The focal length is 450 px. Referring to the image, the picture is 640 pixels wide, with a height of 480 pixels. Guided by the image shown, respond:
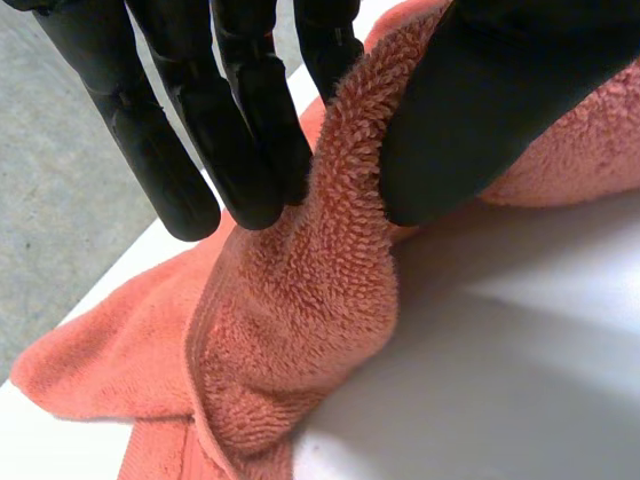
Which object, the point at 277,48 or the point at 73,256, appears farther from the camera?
the point at 277,48

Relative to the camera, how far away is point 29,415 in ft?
1.41

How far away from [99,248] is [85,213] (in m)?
0.05

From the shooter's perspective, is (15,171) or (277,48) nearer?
(15,171)

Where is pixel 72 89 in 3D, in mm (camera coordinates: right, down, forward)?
(-338, -205, 599)

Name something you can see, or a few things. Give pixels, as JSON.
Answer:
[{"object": "towel", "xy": [321, 286]}]

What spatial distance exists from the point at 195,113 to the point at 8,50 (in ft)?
1.98

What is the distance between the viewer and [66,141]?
23.66 inches

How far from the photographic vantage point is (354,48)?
0.14m

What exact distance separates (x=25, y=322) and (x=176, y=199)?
61.2 centimetres

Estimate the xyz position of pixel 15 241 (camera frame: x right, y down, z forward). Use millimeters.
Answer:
(-403, 1, 581)

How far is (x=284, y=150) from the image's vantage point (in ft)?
0.43

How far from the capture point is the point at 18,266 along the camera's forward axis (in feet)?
1.92

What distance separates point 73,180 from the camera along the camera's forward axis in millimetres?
610

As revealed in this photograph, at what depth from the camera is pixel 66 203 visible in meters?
0.61

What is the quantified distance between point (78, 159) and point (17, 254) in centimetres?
14.9

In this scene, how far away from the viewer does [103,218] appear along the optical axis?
2.082ft
